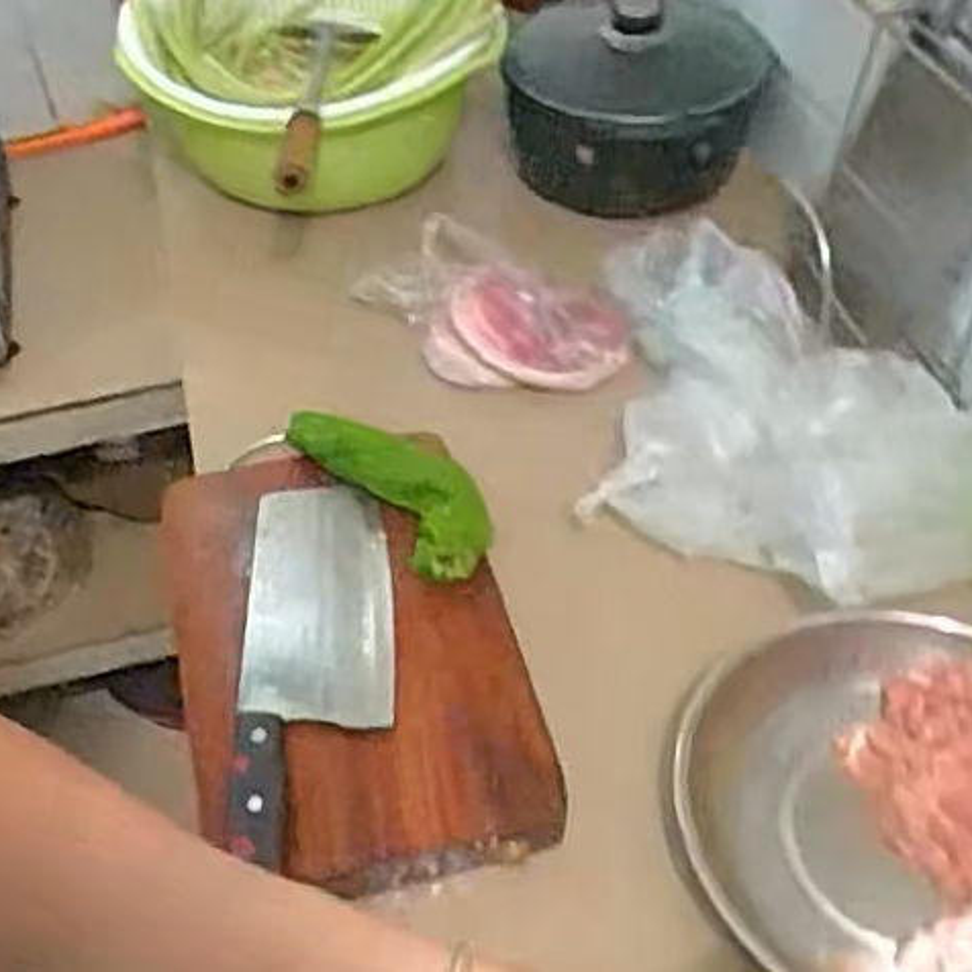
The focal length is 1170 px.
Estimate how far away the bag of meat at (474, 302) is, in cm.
84.6
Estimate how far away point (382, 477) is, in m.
0.685
